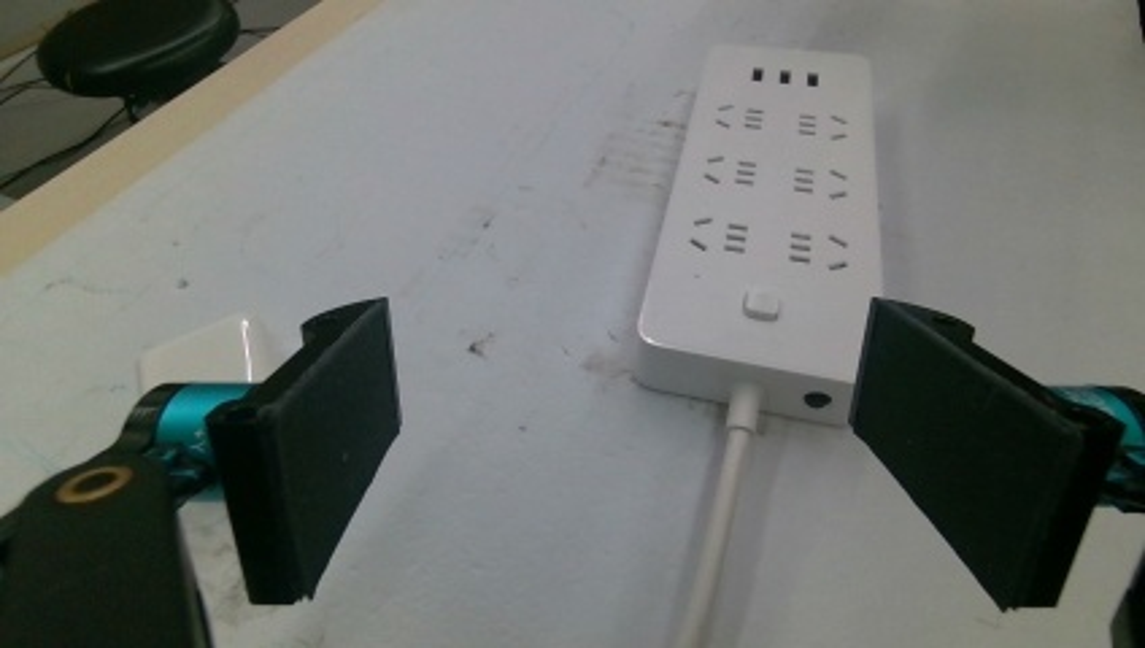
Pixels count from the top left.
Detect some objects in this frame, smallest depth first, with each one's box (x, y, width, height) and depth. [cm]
white plastic object: [672, 383, 90, 265], 20.2 cm
white power strip: [637, 46, 246, 378], 22.6 cm
white plastic object: [138, 313, 140, 79], 23.5 cm
black round stool: [38, 0, 202, 113], 95.0 cm

